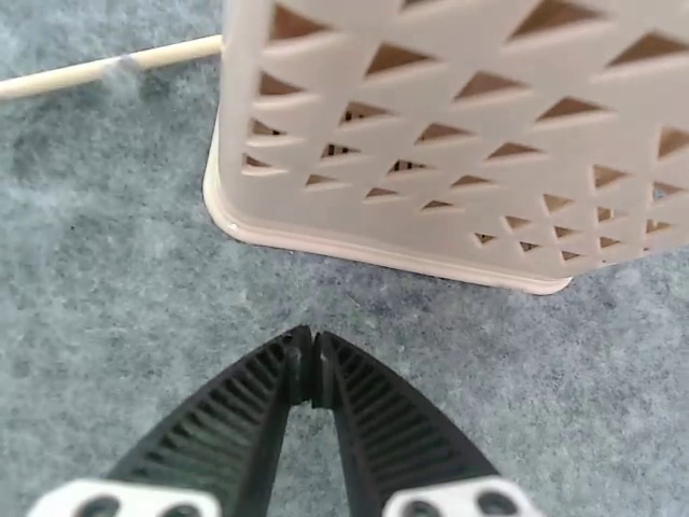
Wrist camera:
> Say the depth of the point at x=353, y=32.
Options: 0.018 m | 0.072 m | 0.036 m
0.072 m
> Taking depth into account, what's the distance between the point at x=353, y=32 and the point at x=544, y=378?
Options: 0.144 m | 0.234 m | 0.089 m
0.144 m
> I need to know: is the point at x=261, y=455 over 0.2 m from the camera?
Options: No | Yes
No
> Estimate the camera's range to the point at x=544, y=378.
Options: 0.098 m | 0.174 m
0.174 m
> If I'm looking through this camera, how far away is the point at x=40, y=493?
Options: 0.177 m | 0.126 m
0.126 m
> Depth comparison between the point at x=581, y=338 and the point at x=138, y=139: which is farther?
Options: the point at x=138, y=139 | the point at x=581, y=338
the point at x=581, y=338
